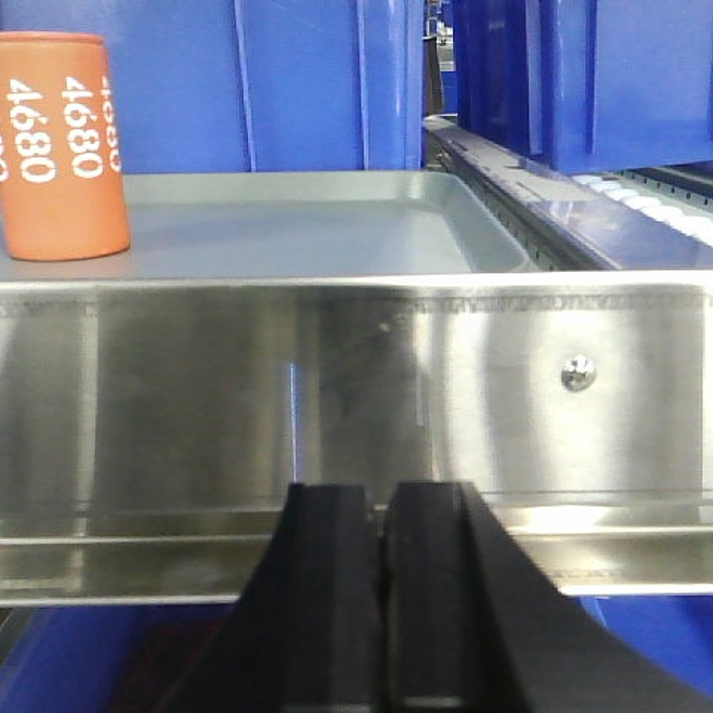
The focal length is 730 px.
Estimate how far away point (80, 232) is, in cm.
28.6
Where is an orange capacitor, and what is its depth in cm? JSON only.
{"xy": [51, 146], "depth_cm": 27.3}
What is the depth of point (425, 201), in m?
0.416
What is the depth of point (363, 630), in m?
0.077
